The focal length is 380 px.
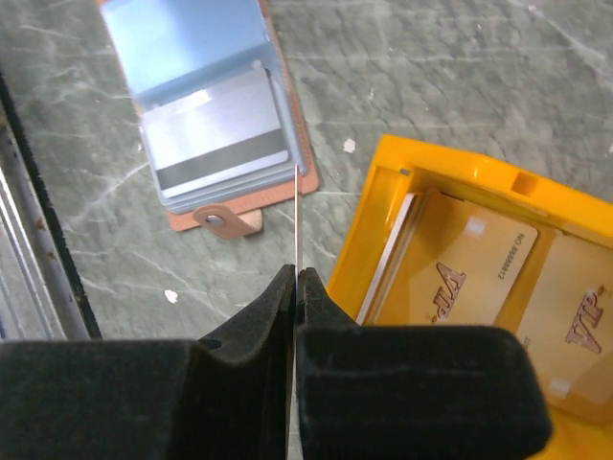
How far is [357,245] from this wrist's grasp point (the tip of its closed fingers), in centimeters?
4.5

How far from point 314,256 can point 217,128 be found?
0.095m

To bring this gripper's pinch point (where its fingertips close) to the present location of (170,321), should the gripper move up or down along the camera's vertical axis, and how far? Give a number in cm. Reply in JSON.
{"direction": "down", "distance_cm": 5.0}

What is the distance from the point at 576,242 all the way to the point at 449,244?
5.8cm

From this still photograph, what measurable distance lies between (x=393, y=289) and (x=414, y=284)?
12 mm

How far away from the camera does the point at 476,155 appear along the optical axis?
13.0 centimetres

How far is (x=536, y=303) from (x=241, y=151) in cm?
17.8

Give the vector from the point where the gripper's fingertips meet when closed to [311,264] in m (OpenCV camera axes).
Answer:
(0.002, 0.006, 0.083)

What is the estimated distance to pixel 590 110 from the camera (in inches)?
7.18

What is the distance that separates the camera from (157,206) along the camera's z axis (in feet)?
0.834

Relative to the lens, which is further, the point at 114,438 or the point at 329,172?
the point at 329,172

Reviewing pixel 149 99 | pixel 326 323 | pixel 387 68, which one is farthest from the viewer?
pixel 149 99

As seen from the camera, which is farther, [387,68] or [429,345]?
[387,68]

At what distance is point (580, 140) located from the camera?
0.608 ft

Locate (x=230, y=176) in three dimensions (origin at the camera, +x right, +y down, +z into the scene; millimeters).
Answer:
(-49, -30, 222)

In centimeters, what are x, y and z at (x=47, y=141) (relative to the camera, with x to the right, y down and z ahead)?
(-19.3, -6.2, 26.9)

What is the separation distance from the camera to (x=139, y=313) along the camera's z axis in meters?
0.272

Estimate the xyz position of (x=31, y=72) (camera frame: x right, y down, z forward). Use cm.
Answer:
(-20.0, -11.0, 26.4)

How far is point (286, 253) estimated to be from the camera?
0.772ft

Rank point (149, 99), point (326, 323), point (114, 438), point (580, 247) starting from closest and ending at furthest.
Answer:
point (114, 438)
point (326, 323)
point (580, 247)
point (149, 99)

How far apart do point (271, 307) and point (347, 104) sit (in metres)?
0.146

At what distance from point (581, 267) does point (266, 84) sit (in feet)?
0.615

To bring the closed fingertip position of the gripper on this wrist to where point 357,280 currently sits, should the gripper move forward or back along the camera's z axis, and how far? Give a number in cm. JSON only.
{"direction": "forward", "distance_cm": 3.4}

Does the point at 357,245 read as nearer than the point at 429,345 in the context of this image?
No

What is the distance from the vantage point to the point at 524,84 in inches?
7.40

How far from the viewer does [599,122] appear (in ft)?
0.598

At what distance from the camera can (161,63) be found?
0.732 feet
